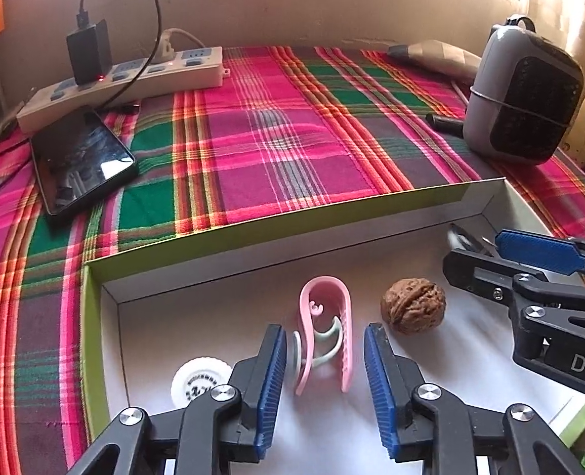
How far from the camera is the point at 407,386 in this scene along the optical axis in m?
0.078

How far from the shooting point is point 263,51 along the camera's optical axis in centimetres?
37.5

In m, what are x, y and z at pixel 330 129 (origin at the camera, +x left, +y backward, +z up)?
(-0.030, -0.247, 0.089)

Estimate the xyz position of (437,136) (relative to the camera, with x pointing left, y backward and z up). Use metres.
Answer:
(-0.134, -0.260, 0.097)

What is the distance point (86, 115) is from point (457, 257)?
32.6 centimetres

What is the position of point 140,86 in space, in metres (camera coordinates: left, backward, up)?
(0.157, -0.265, 0.154)

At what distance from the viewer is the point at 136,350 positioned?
123 millimetres

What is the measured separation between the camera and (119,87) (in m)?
0.258

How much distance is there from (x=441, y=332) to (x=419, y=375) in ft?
0.213

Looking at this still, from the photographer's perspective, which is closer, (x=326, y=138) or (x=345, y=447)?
(x=345, y=447)

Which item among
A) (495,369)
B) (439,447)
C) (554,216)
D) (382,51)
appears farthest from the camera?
(382,51)

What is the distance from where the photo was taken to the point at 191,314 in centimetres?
13.7

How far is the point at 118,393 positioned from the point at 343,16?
528 mm

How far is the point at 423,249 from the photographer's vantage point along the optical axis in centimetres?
16.9

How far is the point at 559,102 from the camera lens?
0.185 m

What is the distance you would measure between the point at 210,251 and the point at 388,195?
0.087 meters

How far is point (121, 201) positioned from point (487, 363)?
0.232m

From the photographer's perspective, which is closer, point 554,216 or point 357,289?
point 357,289

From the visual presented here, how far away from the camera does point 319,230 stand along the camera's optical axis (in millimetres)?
148

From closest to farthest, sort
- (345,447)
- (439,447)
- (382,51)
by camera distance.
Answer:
1. (439,447)
2. (345,447)
3. (382,51)

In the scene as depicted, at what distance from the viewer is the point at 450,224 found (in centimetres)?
18.1

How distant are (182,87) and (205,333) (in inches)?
10.10

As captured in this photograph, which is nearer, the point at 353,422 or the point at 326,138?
the point at 353,422
